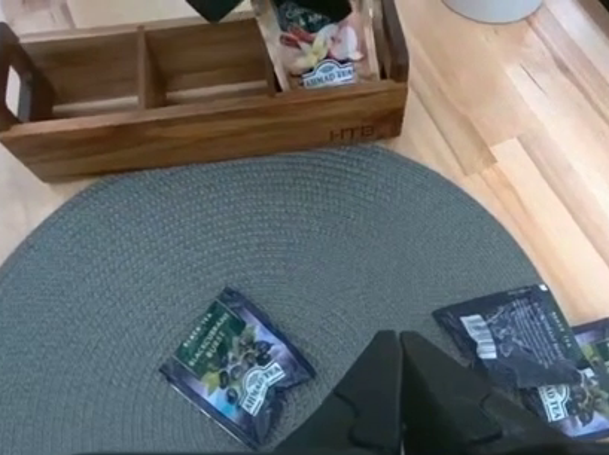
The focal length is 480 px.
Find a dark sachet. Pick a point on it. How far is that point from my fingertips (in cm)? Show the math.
Where the fingertips would meet: pixel (400, 352), depth ≈ 10.9 cm
Dark sachet: pixel (236, 365), depth ≈ 26.9 cm
Forward = object depth - fingertip depth = 26.9 - 10.9 = 16.0 cm
Right of the fingertips ≈ -7.6 cm
Down from the fingertips ≈ 3.4 cm
Total distance = sqrt(forward^2 + right^2 + down^2) = sqrt(16.0^2 + (-7.6)^2 + 3.4^2) = 18.0 cm
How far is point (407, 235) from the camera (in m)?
0.31
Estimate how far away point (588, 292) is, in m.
0.30
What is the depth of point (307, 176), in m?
0.33
